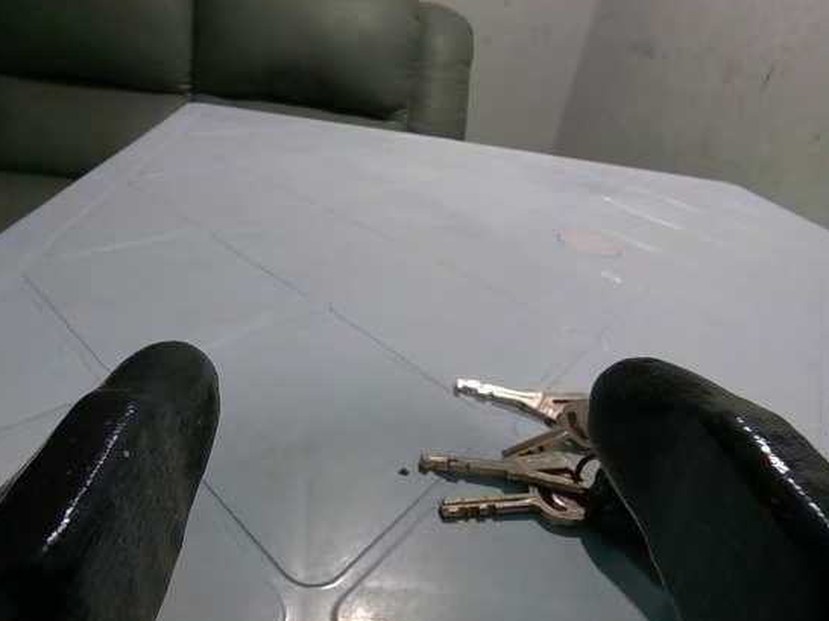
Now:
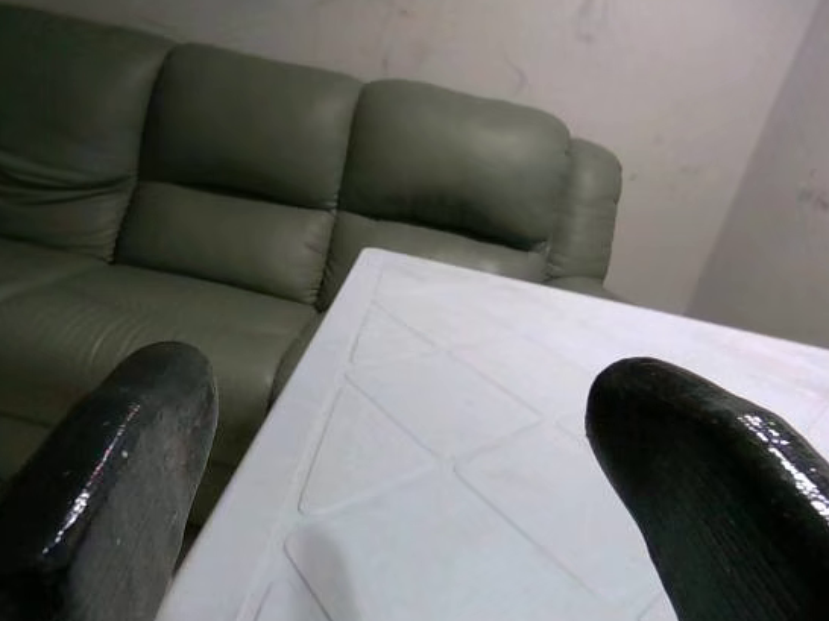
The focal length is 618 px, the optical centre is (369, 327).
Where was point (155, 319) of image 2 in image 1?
[3, 213]
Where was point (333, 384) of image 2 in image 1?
[119, 191]
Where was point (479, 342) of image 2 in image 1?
[284, 165]
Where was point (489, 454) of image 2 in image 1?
[257, 228]
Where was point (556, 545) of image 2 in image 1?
[293, 274]
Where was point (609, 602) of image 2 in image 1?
[323, 300]
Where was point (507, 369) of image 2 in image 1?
[304, 180]
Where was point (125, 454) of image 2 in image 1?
on the gripper
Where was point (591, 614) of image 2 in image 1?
[304, 306]
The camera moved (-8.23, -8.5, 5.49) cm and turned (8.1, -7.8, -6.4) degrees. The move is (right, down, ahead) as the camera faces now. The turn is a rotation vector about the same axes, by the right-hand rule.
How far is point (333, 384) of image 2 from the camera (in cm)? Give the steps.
Match in image 1: (119, 191)
Lens distortion: small
Without the rotation = (119, 191) rotated by (-8.1, 7.8, 6.4) degrees = (227, 264)
Disparity in y = 264 - 384 = -120 px
Pixels from centre = 264 - 327 = -63 px
Depth = (focal length * move down - pixels from centre * move ahead) / disparity = (618 * (-8.5) - (-63) * 5.49) / (-120) = (-5253 - (-345.87)) / (-120) = -4907.13 / (-120) = 40.9 cm
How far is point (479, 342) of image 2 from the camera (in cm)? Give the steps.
Match in image 1: (284, 165)
Lens distortion: small
Without the rotation = (284, 165) rotated by (-8.1, 7.8, 6.4) degrees = (383, 253)
Disparity in x = 383 - 479 = -96 px
Pixels from centre = 383 - 369 = 14 px
Depth = (focal length * move right - pixels from centre * move ahead) / disparity = (618 * (-8.23) - 14 * 5.49) / (-96) = (-5086.14 - 76.86) / (-96) = -5163 / (-96) = 53.8 cm
